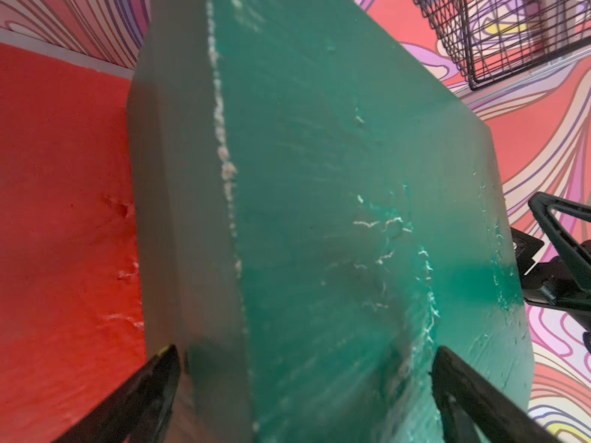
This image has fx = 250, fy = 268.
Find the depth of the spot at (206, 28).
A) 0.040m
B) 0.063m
B
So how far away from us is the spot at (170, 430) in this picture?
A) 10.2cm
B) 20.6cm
A
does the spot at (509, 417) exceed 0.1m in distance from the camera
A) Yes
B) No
B
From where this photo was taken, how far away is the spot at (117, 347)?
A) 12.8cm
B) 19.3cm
A
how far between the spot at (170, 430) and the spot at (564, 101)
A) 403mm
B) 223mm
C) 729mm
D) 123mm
C
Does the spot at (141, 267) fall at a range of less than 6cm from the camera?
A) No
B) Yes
A
